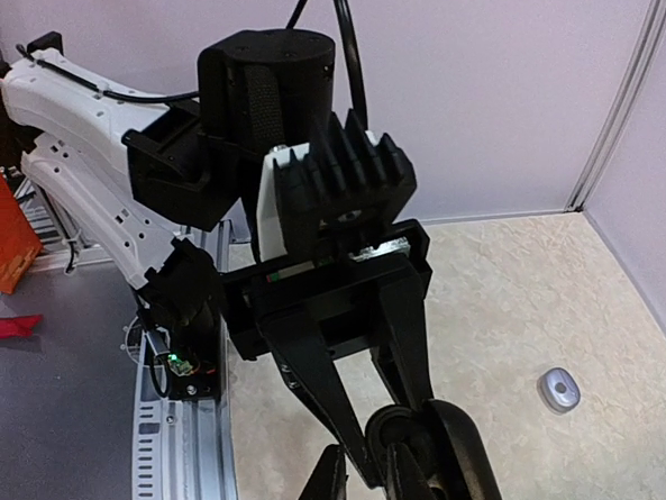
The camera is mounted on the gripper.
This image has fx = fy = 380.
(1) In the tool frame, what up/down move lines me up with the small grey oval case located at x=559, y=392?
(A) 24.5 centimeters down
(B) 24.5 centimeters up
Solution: A
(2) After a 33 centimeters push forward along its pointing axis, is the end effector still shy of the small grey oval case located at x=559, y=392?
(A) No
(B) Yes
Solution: A
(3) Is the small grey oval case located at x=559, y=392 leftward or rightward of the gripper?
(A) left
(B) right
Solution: B
